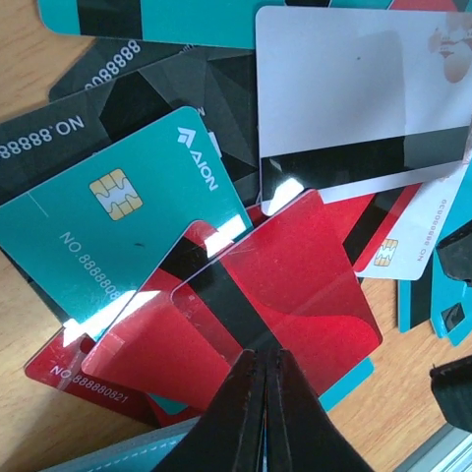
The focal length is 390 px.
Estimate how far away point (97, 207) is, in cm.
9.1
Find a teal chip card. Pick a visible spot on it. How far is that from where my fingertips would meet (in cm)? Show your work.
Where the fingertips would meet: at (265, 369), depth ≈ 9.5 cm
Teal chip card: at (90, 231), depth ≈ 9.3 cm
Forward = object depth − fingertip depth = 9.3 − 9.5 = -0.2 cm
Right of the fingertips ≈ -4.2 cm
Down from the fingertips ≈ -3.4 cm
Total distance = √(forward² + right² + down²) = √((-0.2)² + (-4.2)² + (-3.4)²) = 5.4 cm
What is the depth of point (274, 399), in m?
0.071
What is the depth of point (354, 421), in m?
0.194
